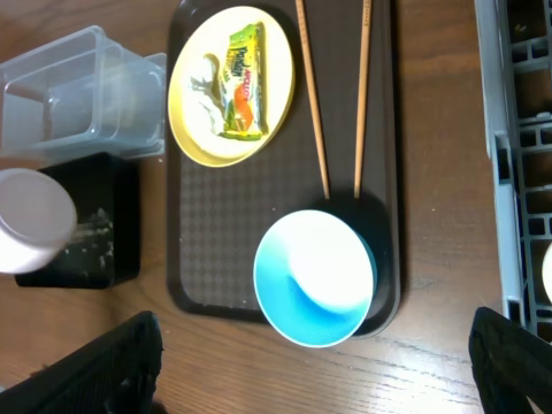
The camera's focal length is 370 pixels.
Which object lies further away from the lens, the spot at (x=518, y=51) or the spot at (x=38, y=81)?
the spot at (x=38, y=81)
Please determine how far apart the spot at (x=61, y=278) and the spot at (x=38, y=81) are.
12.3 inches
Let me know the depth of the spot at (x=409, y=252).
12.8 inches
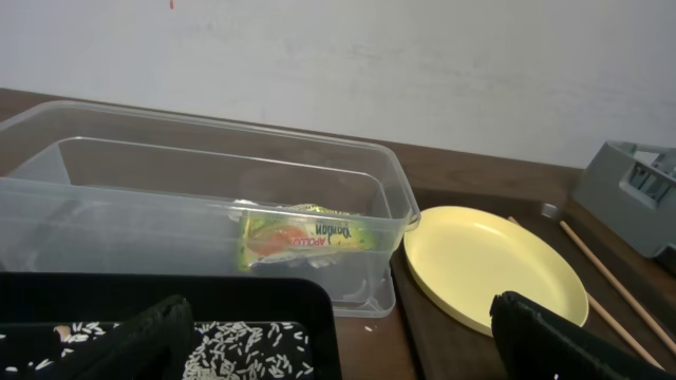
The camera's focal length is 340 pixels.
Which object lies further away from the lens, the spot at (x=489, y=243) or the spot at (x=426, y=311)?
the spot at (x=489, y=243)
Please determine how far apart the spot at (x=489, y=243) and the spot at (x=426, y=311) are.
5.9 inches
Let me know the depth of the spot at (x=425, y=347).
10.8 inches
